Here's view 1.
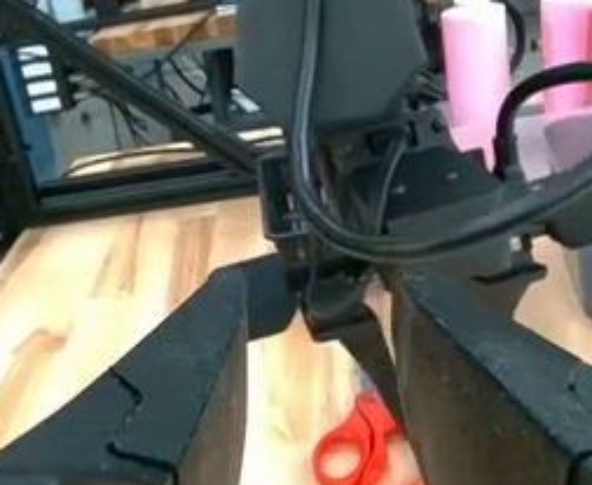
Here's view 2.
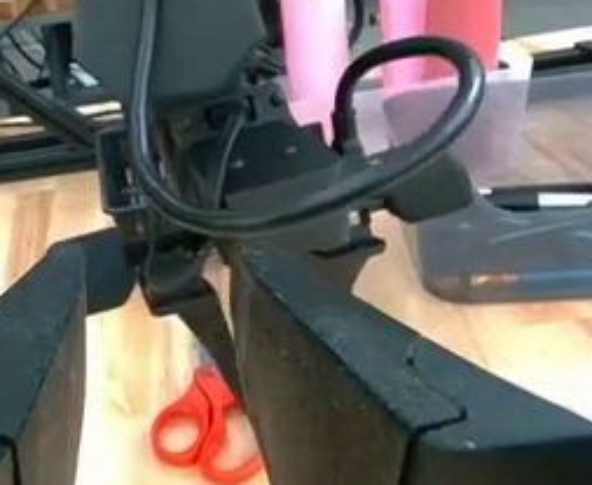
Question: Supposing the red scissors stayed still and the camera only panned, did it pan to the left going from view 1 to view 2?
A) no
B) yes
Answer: A) no

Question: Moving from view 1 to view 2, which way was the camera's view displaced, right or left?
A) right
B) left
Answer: A) right

